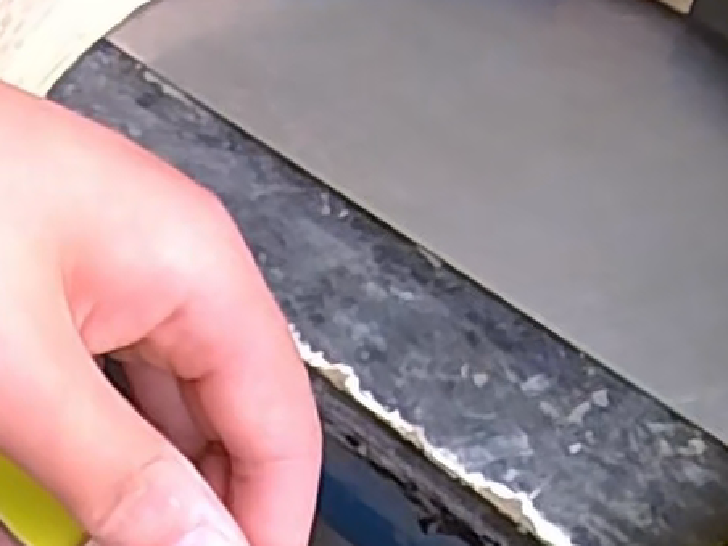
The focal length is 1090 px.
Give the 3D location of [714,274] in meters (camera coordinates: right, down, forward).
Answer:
(0.077, 0.001, 0.256)

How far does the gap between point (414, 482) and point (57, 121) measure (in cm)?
10.2

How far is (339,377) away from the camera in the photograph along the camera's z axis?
0.229 meters

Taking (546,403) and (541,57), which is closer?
(546,403)

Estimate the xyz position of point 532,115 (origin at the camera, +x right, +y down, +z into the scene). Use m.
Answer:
(0.040, -0.038, 0.281)

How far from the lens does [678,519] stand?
0.217m

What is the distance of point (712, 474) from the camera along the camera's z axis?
8.79 inches

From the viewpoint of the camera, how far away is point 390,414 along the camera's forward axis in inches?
8.81

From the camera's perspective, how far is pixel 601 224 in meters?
0.264

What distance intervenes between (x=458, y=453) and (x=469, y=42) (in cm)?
12.0

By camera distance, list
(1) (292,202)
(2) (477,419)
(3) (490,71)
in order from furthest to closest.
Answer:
(3) (490,71)
(1) (292,202)
(2) (477,419)

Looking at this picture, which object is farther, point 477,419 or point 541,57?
point 541,57

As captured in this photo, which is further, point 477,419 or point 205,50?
point 205,50

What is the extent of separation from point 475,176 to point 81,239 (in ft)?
0.403

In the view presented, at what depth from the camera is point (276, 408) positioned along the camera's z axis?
19.3cm

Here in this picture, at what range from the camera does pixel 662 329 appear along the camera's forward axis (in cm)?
24.5

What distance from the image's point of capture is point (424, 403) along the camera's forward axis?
0.745 feet

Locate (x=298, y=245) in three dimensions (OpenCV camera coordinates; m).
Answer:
(-0.015, -0.006, 0.249)

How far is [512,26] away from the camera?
0.983 feet

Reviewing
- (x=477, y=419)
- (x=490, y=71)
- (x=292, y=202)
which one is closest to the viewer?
(x=477, y=419)

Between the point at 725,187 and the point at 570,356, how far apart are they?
0.214 feet

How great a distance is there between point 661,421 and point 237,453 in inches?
3.50

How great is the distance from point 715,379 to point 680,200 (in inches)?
1.98
